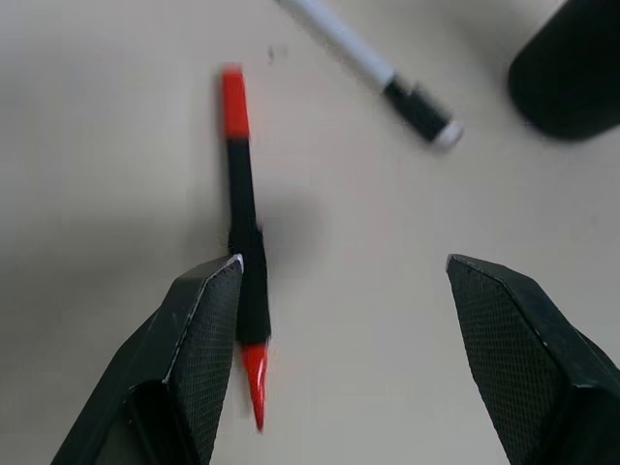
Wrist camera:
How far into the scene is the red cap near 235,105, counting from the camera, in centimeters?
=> about 15.4 centimeters
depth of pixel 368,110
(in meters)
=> about 0.171 meters
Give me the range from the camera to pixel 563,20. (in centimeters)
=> about 15.8 centimeters
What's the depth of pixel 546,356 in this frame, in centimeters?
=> about 6.2 centimeters
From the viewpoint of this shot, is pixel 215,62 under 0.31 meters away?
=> yes
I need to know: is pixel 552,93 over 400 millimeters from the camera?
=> no
